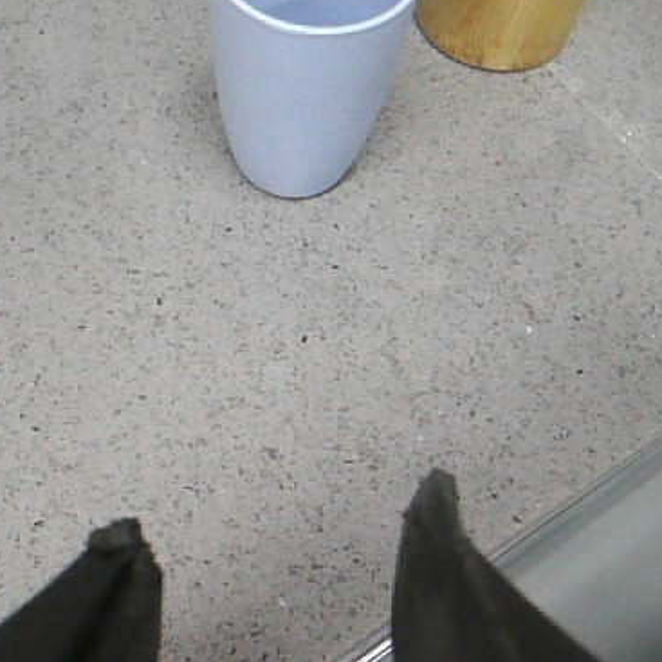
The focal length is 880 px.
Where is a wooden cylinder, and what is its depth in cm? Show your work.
Position in the image: (504, 31)
Edges: (422, 30), (569, 30)
Apparent span = 569 - 422 = 147 px
True span ~ 7.0 cm
Depth = focal length * true span / apparent span = 880 * 7.0 / 147 = 41.9 cm
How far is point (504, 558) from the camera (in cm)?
33.6
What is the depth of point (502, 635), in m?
0.089
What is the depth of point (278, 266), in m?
0.381
